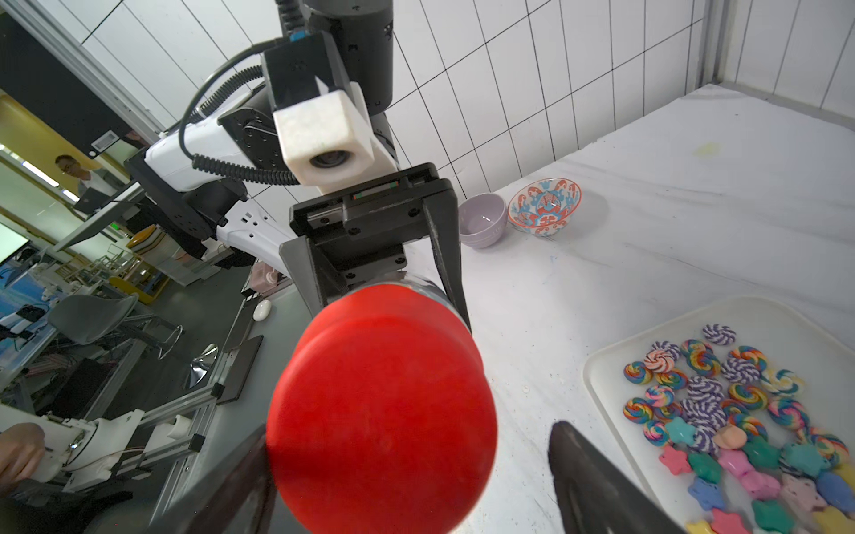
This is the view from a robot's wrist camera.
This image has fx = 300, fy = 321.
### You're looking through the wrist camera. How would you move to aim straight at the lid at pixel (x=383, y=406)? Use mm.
left 8 mm, up 25 mm

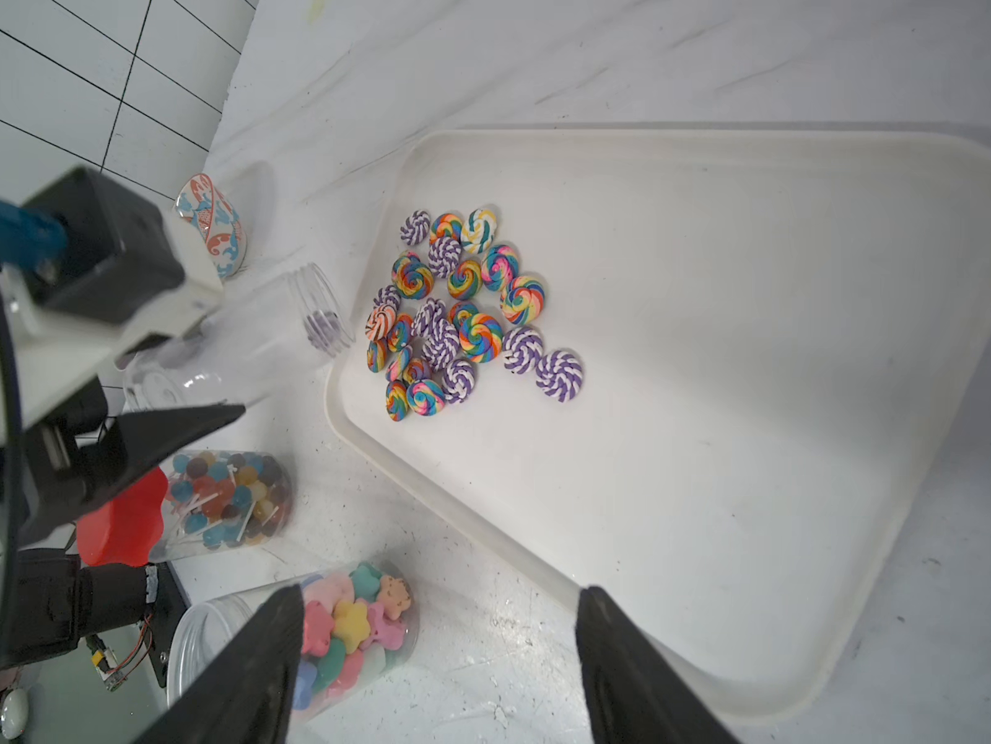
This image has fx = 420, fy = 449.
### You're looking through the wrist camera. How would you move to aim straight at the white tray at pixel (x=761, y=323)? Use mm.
right 139 mm, up 25 mm

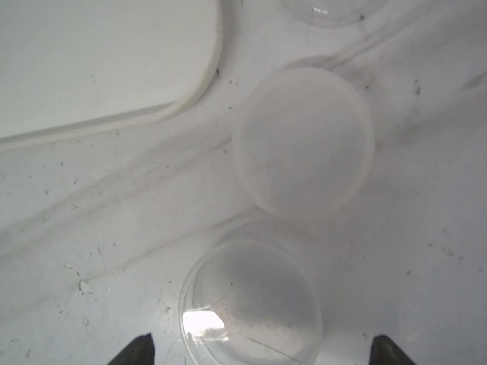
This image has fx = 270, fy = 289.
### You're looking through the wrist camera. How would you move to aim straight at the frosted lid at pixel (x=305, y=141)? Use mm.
right 18 mm, up 57 mm

